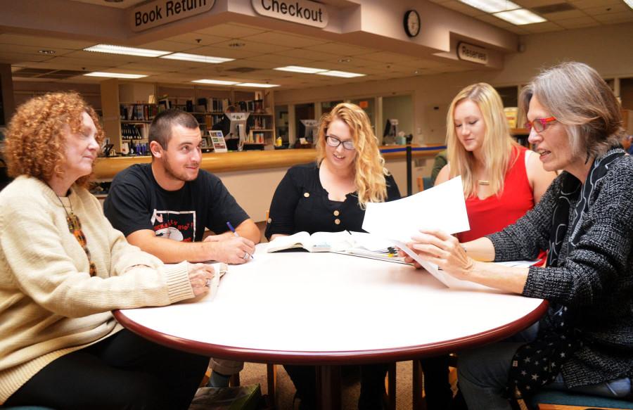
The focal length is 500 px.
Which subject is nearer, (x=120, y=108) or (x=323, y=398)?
(x=323, y=398)

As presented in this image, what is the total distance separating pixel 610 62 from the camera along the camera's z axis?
9188mm

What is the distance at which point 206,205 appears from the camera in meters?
2.25

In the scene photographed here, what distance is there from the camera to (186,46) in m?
7.52

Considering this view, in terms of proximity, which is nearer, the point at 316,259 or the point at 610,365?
the point at 610,365

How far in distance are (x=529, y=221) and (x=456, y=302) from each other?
0.64 metres

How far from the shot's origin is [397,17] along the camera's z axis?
7.25m

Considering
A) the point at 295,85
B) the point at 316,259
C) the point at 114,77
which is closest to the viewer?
the point at 316,259

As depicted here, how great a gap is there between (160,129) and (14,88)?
11703 mm

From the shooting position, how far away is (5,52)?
7.70 meters

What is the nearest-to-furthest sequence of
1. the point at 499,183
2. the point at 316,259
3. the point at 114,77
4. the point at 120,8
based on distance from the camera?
the point at 316,259
the point at 499,183
the point at 120,8
the point at 114,77

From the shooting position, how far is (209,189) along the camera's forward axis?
227 centimetres

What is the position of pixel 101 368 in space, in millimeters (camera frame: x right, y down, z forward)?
(-559, 425, 1295)

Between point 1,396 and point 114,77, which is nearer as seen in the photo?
point 1,396

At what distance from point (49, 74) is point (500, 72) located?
949cm

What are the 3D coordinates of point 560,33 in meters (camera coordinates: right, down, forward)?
(4.75, -3.35, 9.70)

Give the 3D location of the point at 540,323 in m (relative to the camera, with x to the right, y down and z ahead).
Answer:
(0.68, 0.36, 1.52)

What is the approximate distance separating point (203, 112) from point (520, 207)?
421 inches

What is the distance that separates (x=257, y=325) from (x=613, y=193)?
3.04 ft

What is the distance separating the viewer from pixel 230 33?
22.1 feet

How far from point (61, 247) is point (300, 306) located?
2.05 feet

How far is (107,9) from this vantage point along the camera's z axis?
651cm

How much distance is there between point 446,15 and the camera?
320 inches
